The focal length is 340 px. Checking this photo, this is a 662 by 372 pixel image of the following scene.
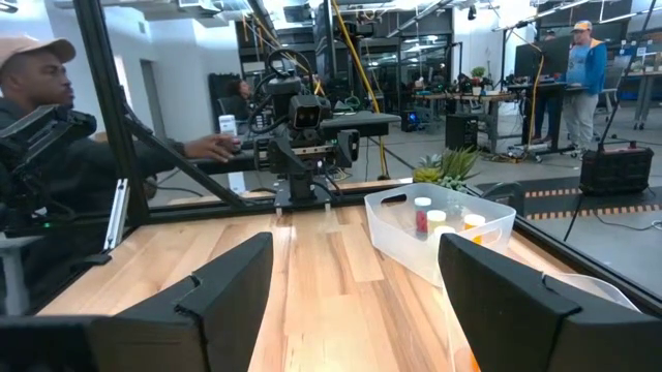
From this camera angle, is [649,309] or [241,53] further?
[241,53]

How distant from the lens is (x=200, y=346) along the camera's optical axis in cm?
5.8

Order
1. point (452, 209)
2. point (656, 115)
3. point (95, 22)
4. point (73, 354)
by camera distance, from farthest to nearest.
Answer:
1. point (656, 115)
2. point (95, 22)
3. point (452, 209)
4. point (73, 354)

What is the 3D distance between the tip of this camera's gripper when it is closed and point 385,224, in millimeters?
406

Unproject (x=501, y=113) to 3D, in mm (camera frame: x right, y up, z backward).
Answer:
(2391, 1039, -4640)

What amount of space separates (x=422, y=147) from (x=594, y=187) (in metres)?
2.056

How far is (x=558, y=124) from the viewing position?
411.1 centimetres

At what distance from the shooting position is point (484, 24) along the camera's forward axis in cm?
452.3

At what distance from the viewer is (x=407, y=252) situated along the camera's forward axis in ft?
1.553

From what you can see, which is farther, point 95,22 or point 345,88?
point 345,88

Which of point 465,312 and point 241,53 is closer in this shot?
point 465,312

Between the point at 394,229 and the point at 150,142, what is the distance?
0.521 meters

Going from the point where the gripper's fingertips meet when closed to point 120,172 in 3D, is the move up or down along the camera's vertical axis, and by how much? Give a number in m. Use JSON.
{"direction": "up", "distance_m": 0.050}

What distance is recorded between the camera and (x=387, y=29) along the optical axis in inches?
182.00

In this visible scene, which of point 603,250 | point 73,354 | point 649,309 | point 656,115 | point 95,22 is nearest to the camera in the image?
point 73,354

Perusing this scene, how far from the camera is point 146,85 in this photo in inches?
175.35

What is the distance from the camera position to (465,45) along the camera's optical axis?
4612mm

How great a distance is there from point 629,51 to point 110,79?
5457 mm

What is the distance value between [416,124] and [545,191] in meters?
2.223

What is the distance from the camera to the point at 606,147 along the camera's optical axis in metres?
3.189

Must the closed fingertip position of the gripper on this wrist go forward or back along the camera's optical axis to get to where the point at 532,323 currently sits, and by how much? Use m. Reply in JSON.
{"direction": "back", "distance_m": 0.045}

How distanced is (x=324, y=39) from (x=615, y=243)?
2.419 meters

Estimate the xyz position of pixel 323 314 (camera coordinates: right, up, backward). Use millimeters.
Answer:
(-8, -150, -395)

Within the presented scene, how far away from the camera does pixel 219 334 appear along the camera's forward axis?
0.066m

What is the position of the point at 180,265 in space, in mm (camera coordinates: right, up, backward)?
(-241, -125, -537)

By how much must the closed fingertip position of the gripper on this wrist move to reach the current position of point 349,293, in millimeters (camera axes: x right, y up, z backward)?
(14, -119, -323)

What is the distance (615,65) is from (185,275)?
17.804 ft
